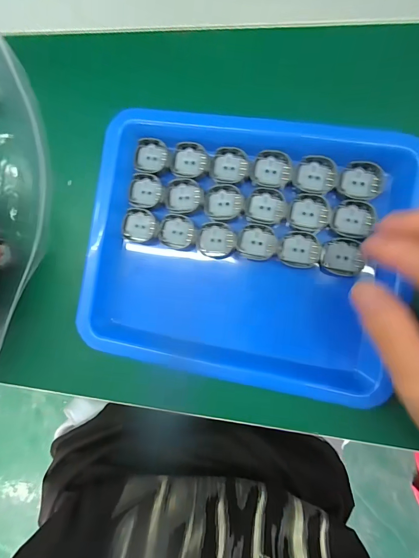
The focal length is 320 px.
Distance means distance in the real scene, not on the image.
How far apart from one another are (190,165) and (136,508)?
27.0cm

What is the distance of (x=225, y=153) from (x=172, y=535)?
11.02 inches

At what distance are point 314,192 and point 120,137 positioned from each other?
0.142m

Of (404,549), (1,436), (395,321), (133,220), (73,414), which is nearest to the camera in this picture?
(395,321)

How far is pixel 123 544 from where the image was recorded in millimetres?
224

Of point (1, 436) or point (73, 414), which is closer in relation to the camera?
point (73, 414)

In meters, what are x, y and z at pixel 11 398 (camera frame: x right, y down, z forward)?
(-0.699, 0.423, 1.120)

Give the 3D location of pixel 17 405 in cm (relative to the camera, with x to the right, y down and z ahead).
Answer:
(-68.0, 44.8, 112.6)

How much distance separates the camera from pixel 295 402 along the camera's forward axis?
25.9 centimetres

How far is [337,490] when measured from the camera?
0.352 m

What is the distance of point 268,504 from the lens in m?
0.267

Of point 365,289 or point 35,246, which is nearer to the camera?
point 365,289

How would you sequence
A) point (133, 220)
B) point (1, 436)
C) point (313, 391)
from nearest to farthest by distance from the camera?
1. point (313, 391)
2. point (133, 220)
3. point (1, 436)

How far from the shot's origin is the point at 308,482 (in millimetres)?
332

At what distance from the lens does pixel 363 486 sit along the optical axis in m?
0.974

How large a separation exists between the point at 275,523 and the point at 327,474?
0.129 meters

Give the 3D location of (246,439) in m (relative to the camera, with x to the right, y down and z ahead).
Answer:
(0.037, 0.162, 0.320)

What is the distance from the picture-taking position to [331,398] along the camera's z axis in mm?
211

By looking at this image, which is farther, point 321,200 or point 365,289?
point 321,200

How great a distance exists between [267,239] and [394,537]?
1.139 m

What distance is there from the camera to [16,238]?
0.262m

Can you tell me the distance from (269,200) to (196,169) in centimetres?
5.9

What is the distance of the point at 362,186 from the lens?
214mm
